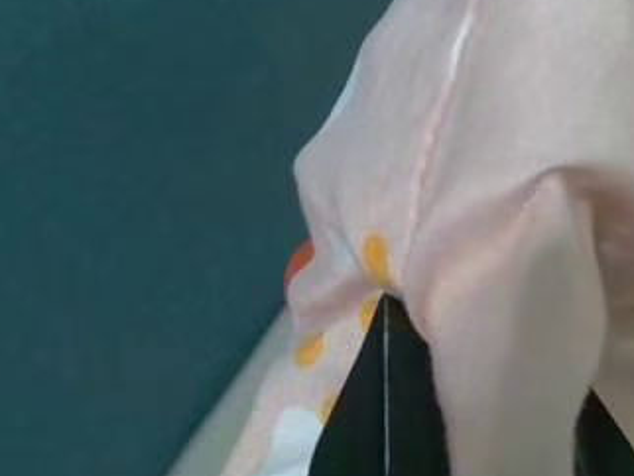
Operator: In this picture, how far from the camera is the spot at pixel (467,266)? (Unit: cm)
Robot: 7.2 cm.
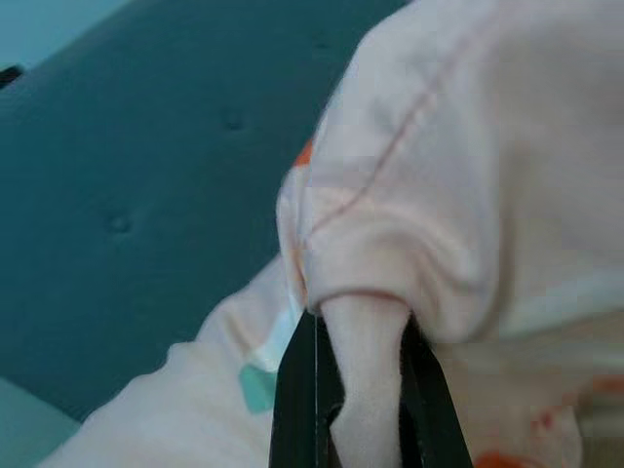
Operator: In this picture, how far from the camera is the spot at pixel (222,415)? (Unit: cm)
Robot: 13.8 cm.
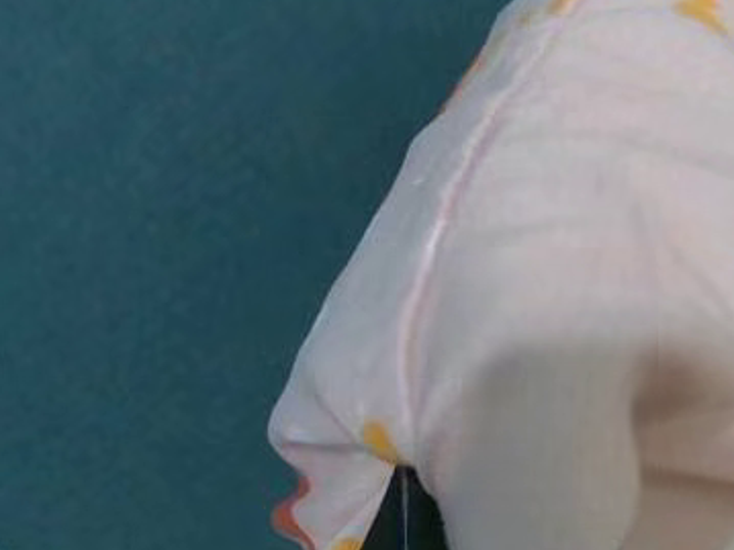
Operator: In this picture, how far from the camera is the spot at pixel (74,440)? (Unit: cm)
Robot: 31.0 cm.
